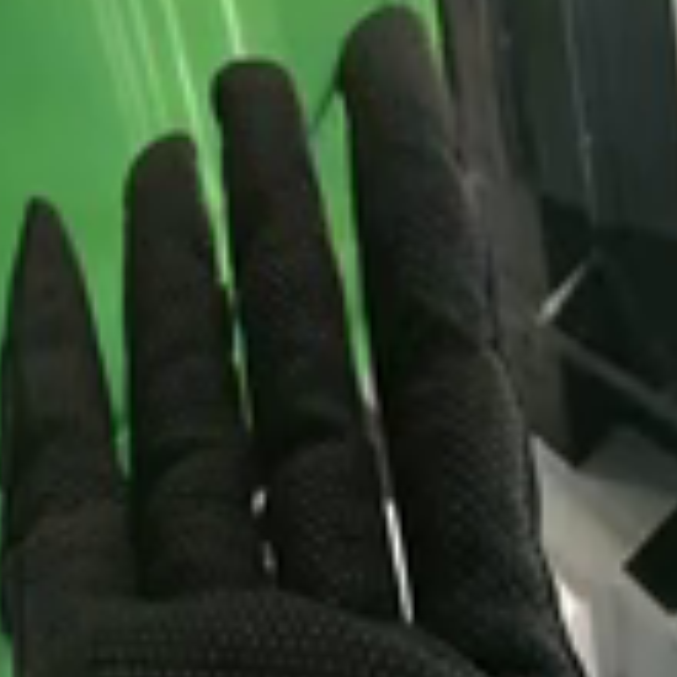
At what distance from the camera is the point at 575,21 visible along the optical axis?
186.5 centimetres

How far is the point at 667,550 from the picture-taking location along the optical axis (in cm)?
225.6

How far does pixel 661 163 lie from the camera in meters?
1.791

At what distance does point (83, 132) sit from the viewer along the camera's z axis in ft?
3.594

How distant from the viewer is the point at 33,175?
1070 mm

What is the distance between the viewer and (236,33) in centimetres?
120.6

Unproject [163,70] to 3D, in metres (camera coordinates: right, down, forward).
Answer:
(-0.295, -0.252, 1.135)

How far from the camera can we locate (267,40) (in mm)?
1234

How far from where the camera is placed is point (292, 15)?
1.247 meters

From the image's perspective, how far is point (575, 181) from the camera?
2.016 metres

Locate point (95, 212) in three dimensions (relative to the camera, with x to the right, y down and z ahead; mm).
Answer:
(-408, -119, 1122)
